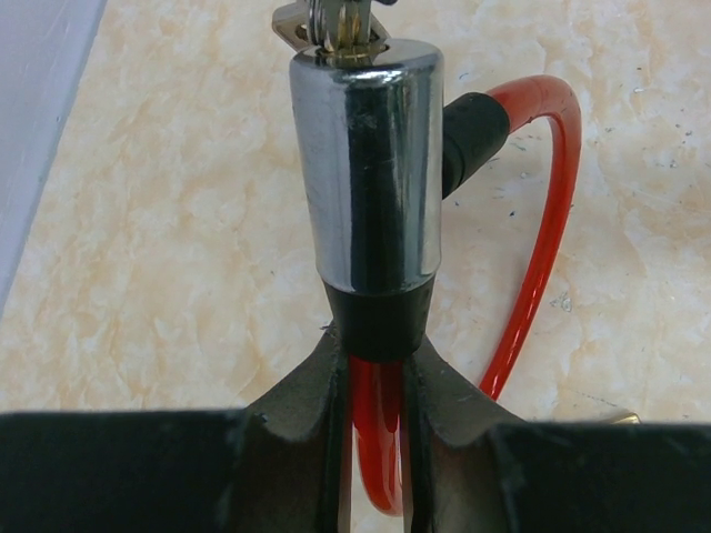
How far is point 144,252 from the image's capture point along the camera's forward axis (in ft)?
1.255

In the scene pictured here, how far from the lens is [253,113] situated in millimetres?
374

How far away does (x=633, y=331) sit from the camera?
0.851 ft

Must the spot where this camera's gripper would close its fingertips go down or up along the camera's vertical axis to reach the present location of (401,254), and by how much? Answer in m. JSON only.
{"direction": "up", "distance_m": 0.021}

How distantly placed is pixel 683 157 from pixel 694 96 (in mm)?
39

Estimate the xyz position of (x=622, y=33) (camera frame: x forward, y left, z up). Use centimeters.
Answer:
(29.2, -16.8, 14.7)

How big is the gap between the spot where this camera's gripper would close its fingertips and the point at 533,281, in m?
0.160

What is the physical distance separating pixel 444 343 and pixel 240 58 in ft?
0.911

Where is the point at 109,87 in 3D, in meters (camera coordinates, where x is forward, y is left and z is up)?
(0.432, 0.217, 0.159)

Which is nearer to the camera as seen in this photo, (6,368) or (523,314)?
(523,314)

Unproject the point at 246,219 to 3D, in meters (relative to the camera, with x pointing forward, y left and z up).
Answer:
(0.357, 0.080, 0.035)

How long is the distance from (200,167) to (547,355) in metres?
0.287

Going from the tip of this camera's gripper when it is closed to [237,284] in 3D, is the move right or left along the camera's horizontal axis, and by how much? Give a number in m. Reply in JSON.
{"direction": "left", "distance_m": 0.092}

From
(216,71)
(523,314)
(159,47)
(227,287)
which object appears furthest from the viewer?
(159,47)

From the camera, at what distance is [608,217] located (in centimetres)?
27.5

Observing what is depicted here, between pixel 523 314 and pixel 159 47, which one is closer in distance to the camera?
pixel 523 314

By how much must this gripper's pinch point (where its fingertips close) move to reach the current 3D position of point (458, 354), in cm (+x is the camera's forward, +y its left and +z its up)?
(14.0, -5.5, -3.4)

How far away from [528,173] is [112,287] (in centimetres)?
32.2

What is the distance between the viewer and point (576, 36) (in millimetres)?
301

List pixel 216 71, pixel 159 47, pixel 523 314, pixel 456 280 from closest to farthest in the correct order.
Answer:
1. pixel 523 314
2. pixel 456 280
3. pixel 216 71
4. pixel 159 47

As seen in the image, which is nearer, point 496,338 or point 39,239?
point 496,338

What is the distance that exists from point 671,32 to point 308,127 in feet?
1.027

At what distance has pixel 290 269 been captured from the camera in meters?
0.337

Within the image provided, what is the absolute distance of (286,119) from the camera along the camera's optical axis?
0.363 metres

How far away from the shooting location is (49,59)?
1.494 ft

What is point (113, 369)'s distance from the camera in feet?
1.217

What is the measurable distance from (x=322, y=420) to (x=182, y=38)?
0.429 metres
